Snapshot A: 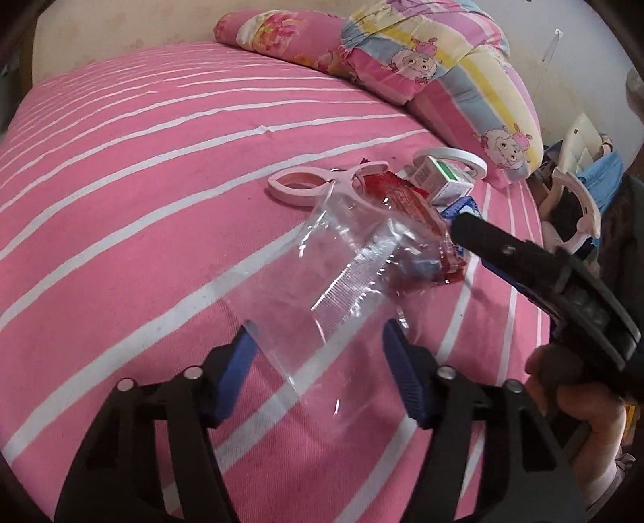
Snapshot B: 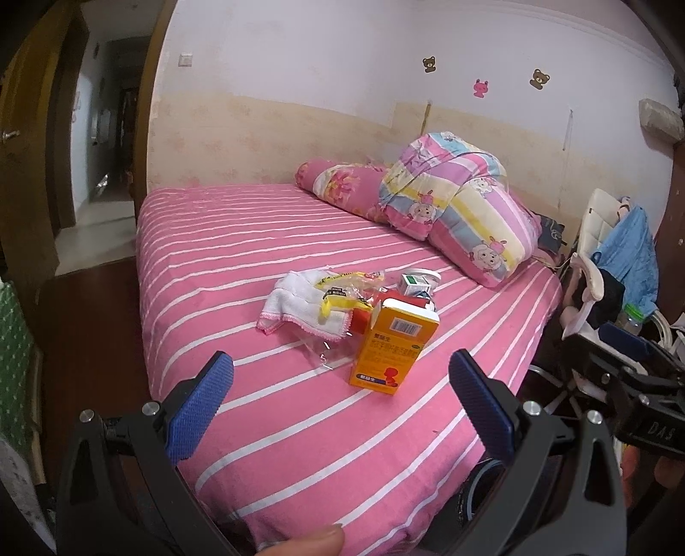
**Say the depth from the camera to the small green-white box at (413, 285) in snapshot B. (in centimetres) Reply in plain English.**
59.2 cm.

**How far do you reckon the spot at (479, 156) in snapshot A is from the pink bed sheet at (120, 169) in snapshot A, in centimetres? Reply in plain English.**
That's roughly 61.2 cm.

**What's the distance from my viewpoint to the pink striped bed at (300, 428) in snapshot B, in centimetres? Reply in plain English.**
28.4 cm from the camera.

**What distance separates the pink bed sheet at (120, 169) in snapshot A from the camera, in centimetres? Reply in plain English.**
14.1 cm from the camera.

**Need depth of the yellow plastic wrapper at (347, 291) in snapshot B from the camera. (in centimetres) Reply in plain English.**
Roughly 40.8 cm.

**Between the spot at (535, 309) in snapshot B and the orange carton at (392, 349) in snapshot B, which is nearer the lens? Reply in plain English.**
The closer one is the orange carton at (392, 349) in snapshot B.

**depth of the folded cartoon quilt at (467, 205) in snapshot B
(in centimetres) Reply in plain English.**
The folded cartoon quilt at (467, 205) in snapshot B sits about 76.2 cm away.

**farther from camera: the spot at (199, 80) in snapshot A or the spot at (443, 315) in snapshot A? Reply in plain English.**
It's the spot at (199, 80) in snapshot A.

